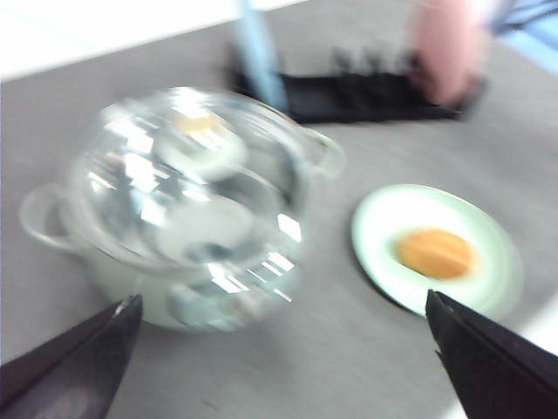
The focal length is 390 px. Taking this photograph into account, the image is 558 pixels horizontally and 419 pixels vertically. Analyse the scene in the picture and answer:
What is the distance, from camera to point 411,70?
0.702 m

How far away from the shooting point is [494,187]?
62.3cm

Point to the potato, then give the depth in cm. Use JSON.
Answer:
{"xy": [435, 254], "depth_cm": 47.7}

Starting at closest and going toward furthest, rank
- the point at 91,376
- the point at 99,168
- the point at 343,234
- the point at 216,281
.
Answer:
1. the point at 91,376
2. the point at 216,281
3. the point at 99,168
4. the point at 343,234

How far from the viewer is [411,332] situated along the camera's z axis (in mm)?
460

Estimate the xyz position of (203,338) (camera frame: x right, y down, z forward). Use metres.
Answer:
(-0.093, 0.139, 0.428)

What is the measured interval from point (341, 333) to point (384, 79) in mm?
484

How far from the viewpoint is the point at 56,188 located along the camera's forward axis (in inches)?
20.88

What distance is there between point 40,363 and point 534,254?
2.019 feet

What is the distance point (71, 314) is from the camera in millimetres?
430

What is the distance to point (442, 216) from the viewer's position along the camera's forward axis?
57.6 centimetres

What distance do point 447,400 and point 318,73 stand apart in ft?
1.920

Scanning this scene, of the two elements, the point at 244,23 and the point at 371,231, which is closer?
the point at 244,23

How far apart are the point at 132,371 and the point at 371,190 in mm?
389

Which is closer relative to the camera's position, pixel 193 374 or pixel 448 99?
pixel 193 374

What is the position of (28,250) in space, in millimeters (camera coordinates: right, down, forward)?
(-311, 49, 472)

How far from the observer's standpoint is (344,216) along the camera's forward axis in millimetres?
555

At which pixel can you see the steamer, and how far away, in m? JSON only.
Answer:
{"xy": [187, 205], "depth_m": 0.494}

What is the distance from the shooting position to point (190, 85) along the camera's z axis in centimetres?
69.7
